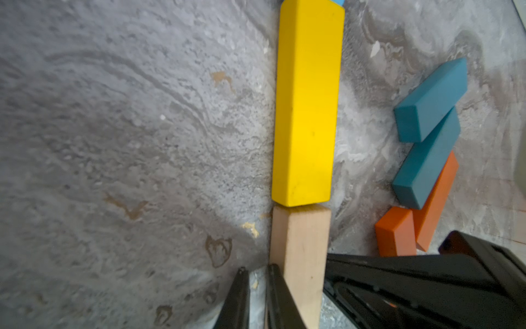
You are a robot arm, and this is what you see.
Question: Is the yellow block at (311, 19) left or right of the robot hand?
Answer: right

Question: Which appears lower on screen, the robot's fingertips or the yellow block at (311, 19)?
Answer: the robot's fingertips

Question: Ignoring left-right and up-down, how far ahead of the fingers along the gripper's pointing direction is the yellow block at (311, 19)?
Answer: 1.4 inches

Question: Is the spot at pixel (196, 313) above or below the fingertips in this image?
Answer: below

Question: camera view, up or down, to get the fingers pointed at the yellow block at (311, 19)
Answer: up

